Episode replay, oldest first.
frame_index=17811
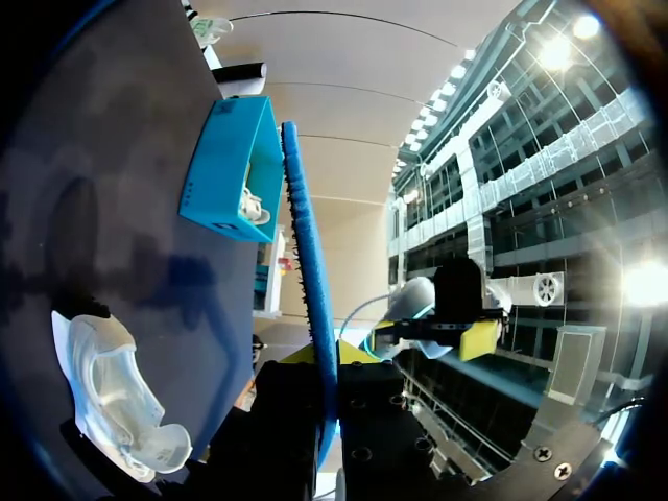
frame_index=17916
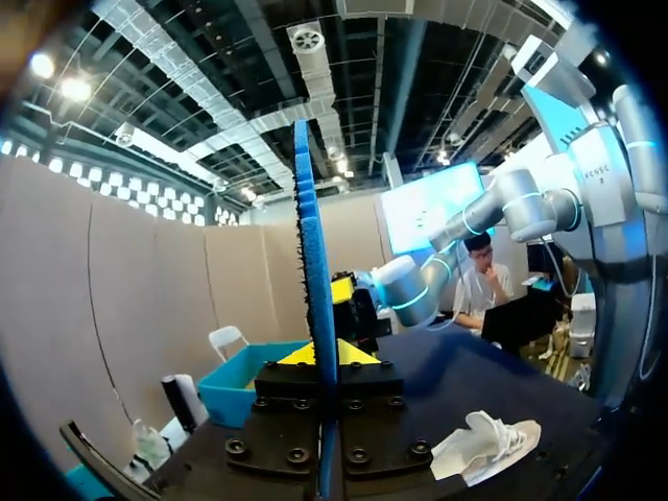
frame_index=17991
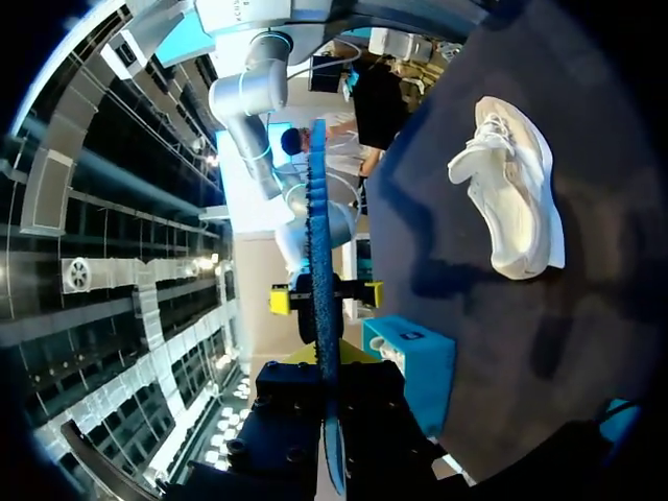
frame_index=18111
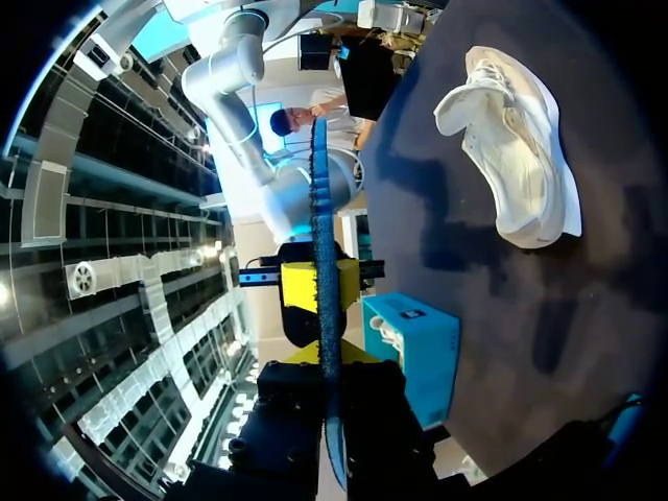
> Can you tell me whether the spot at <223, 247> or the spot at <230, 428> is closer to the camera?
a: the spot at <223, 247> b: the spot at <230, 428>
b
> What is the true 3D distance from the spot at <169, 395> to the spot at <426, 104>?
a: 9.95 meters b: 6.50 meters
b
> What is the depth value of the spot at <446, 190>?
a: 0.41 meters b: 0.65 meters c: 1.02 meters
a
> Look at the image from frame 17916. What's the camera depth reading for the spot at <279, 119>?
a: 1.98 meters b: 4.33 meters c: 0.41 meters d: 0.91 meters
b
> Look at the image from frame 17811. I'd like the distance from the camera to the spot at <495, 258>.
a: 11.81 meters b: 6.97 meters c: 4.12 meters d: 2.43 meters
c
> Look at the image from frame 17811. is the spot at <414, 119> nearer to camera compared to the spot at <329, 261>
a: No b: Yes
b
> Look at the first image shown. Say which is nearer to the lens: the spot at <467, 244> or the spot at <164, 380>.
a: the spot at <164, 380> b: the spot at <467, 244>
a
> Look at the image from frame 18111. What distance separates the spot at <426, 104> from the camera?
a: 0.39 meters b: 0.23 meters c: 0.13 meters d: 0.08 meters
a
